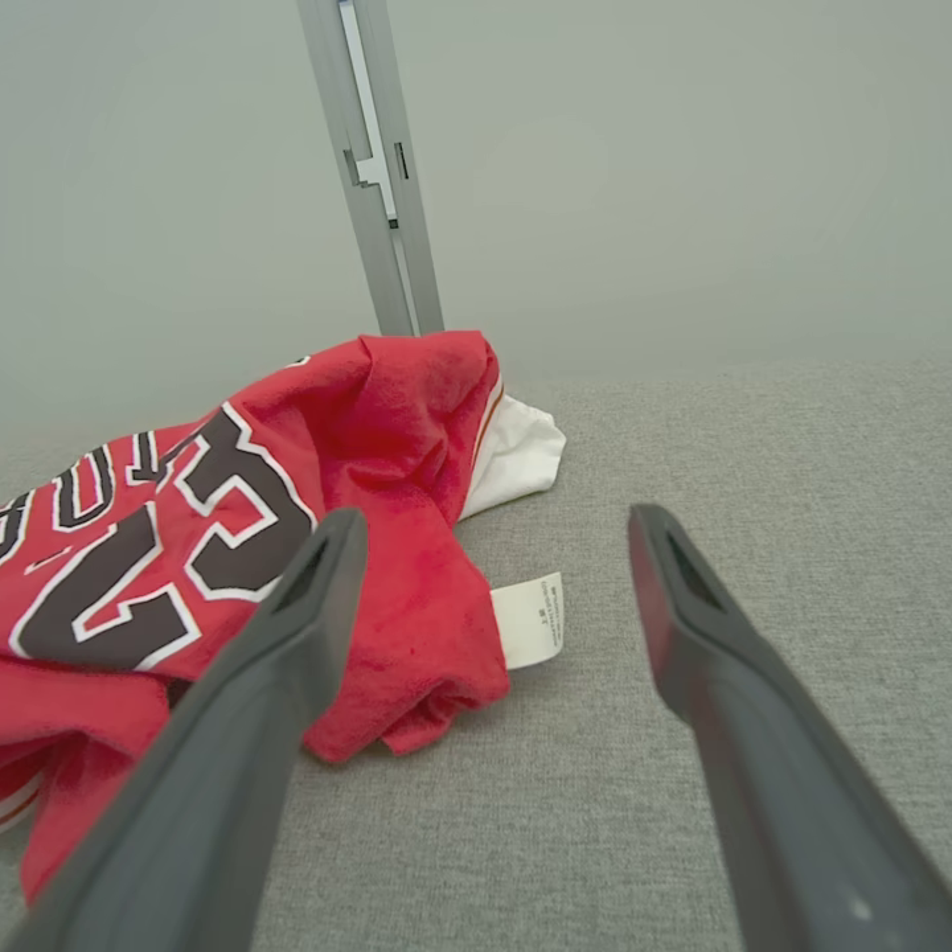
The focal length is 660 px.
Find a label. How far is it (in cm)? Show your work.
Pixel: (529, 603)
Opposite edges: (524, 582), (542, 662)
Size in pixels = √((542 − 524)² + (662 − 582)²) = 82 px
True size ≈ 2.6 cm
Depth = focal length × true size ÷ size in pixels = 660 × 2.6 ÷ 82 = 20.9 cm
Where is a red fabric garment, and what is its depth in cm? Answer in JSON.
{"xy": [77, 599], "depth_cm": 18.3}
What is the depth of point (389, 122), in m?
0.66
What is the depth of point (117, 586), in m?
0.19
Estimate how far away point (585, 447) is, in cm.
35.2
